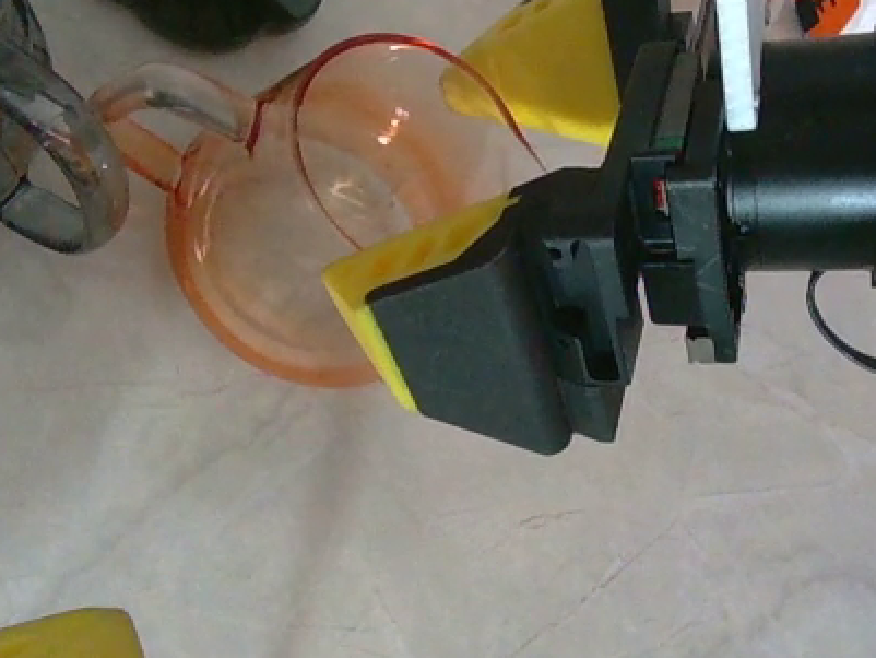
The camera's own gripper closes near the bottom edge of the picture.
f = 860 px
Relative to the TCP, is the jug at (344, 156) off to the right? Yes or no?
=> no
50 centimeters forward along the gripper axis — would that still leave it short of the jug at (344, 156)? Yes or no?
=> no
